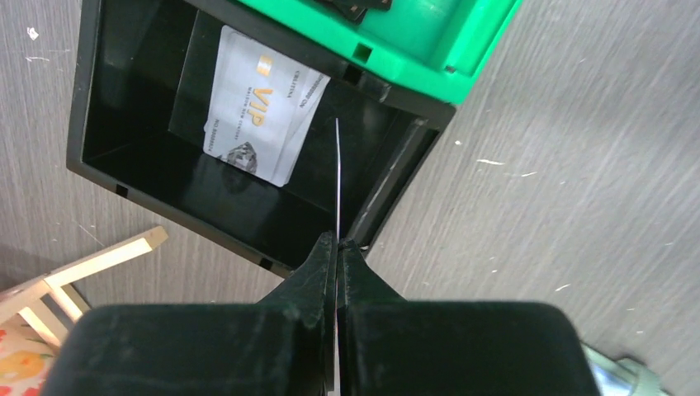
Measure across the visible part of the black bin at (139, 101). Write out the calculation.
Physical size ≈ 18.2 cm
Opposite edges: (78, 51), (394, 204)
Apparent size = √((394 − 78)² + (204 − 51)²) = 351 px
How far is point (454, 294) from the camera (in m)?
0.279
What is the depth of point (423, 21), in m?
0.208
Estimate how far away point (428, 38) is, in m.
0.210
